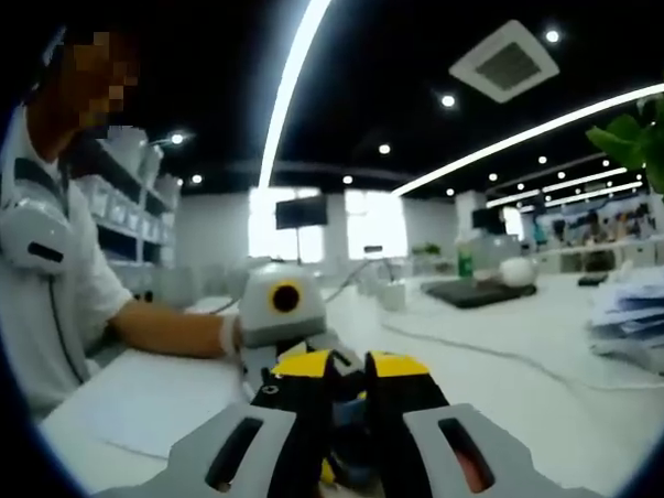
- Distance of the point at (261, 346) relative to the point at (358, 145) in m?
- 4.11 meters
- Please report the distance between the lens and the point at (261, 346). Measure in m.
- 0.19 meters
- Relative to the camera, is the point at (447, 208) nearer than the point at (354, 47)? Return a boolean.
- false
